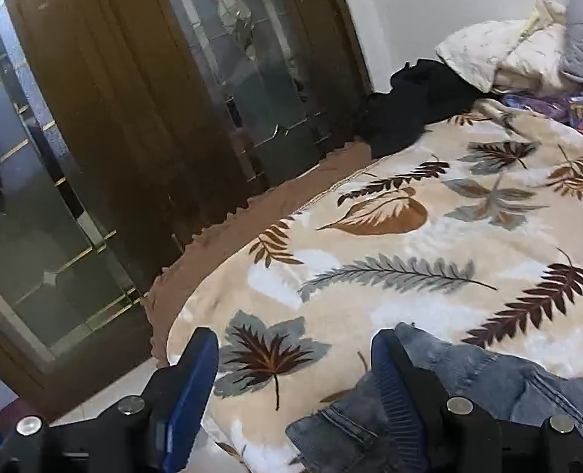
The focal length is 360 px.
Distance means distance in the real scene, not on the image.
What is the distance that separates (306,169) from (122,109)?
656 mm

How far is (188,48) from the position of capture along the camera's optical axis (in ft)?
2.965

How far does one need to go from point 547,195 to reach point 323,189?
1.365 feet

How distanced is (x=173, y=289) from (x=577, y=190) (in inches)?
28.12

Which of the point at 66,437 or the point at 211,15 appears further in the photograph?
the point at 211,15

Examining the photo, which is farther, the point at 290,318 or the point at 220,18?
the point at 220,18

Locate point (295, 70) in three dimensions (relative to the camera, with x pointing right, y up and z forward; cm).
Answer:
(1.3, 55.1, 111.0)

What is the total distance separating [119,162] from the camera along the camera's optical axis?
2.975 feet

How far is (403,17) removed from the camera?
1044 millimetres

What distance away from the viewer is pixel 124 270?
1020mm

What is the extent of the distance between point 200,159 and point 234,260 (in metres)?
0.585

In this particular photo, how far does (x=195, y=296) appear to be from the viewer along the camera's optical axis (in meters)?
0.513

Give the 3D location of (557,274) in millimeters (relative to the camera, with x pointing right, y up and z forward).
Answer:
(328, -46, 356)

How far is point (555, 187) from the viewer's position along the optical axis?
0.483 meters

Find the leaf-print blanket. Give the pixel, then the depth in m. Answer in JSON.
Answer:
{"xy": [462, 249], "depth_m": 0.446}

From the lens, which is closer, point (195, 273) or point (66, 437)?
point (66, 437)

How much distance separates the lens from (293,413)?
1.120ft

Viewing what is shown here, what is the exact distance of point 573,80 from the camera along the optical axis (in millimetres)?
489
